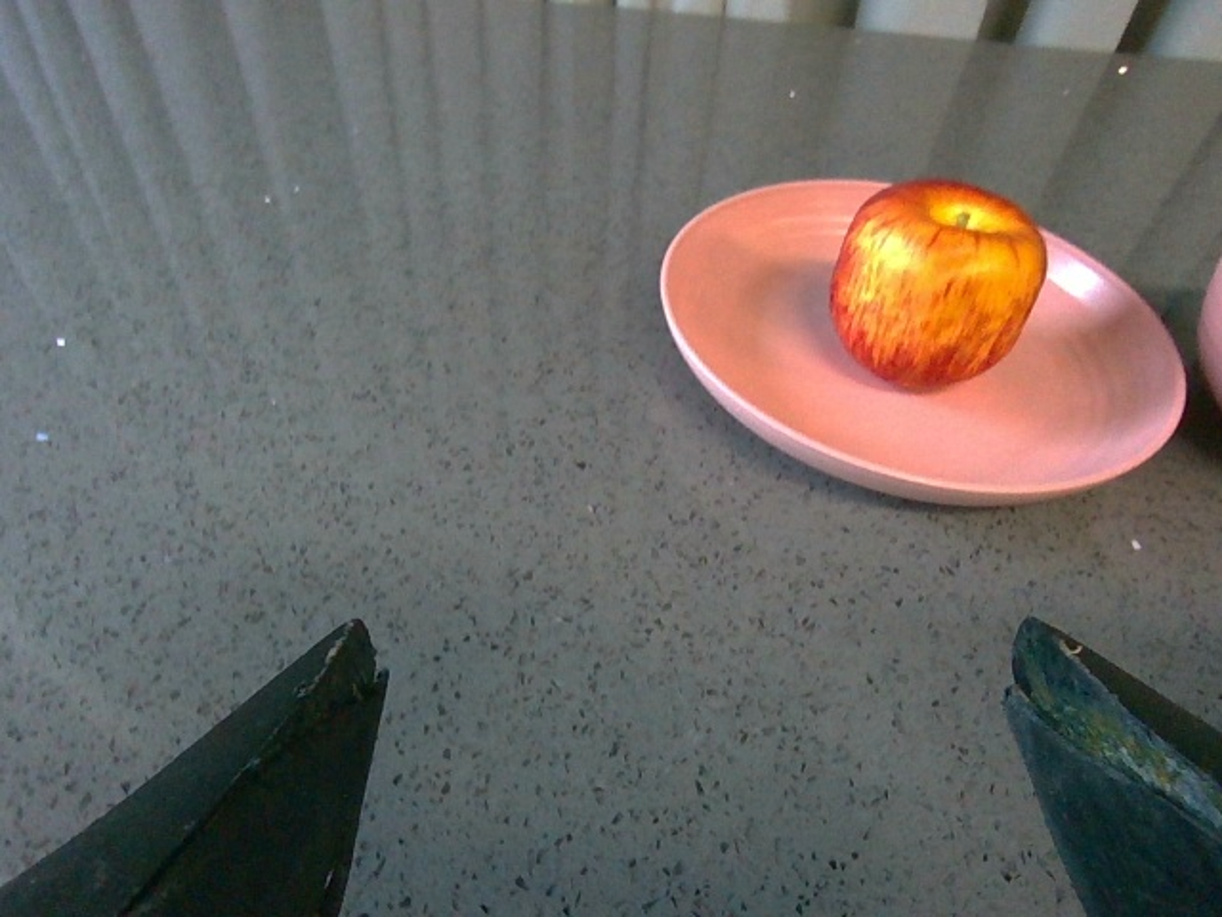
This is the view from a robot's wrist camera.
[request] How wide must the gripper open to fit around the apple?
[reply] Approx. 3 inches.
[request] From the camera's point of view, is the apple or the plate at (1083, 400) farther away?
[reply] The plate.
